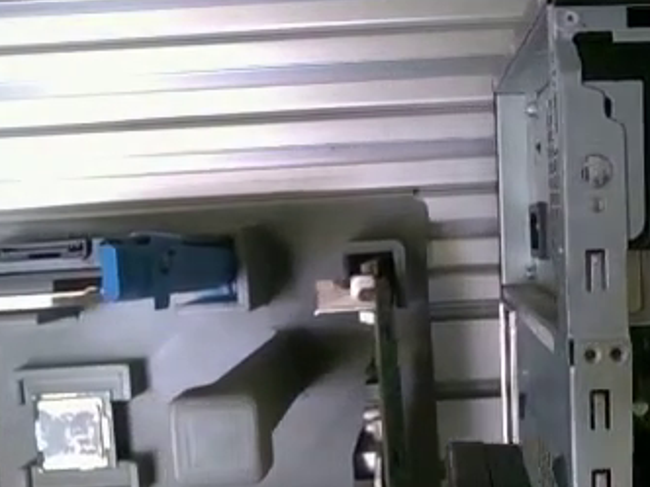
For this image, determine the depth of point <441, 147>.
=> 37 centimetres
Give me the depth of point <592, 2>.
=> 20 centimetres
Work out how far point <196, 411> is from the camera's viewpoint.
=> 24 centimetres
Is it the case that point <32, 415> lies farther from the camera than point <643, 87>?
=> yes
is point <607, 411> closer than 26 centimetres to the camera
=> yes
